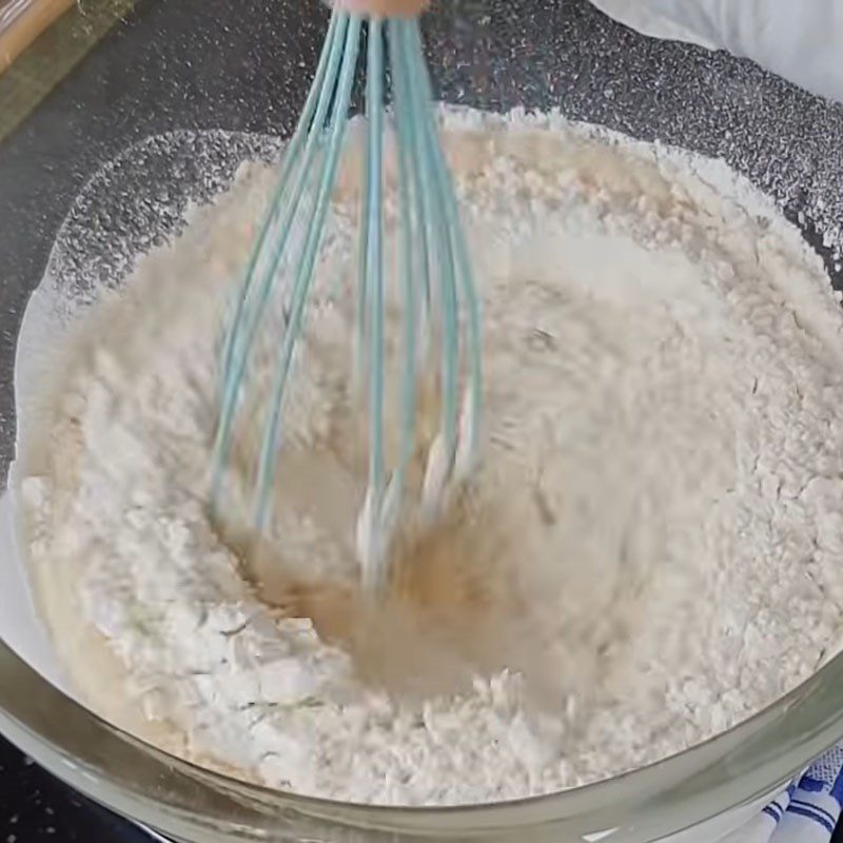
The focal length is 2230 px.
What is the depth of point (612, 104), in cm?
61.2
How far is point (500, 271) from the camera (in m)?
0.605
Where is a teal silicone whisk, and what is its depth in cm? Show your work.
Position in the image: (418, 278)
Edges: (368, 586), (372, 17)
Span in the image = √((372 − 368)² + (586 − 17)²) = 569 px
True span ≈ 14.0 cm
Depth = focal length × true span ÷ span in the image = 2230 × 14.0 ÷ 569 = 54.9 cm
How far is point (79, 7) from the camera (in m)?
0.577
